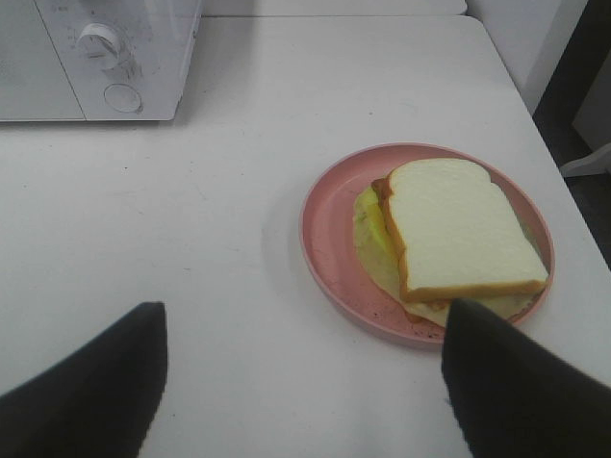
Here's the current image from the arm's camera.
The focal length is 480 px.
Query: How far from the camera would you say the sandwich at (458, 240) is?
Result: 37.7 cm
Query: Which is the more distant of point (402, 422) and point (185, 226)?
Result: point (185, 226)
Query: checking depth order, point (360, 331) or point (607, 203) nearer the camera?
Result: point (360, 331)
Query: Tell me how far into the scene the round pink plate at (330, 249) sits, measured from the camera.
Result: 42.6 cm
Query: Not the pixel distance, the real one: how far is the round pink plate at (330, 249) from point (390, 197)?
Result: 7.0 cm
